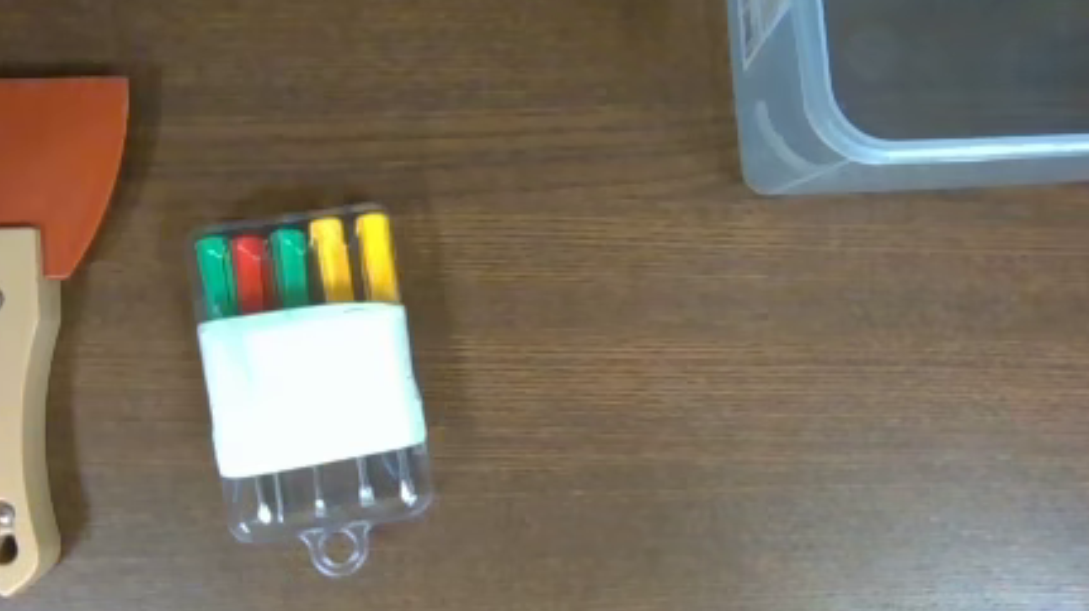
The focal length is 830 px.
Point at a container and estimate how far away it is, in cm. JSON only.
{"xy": [299, 289], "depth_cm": 28.9}
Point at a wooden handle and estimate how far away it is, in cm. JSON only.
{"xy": [1, 299], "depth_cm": 28.5}
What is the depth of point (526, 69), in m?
0.305
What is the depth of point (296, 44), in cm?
30.2
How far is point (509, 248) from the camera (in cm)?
30.6
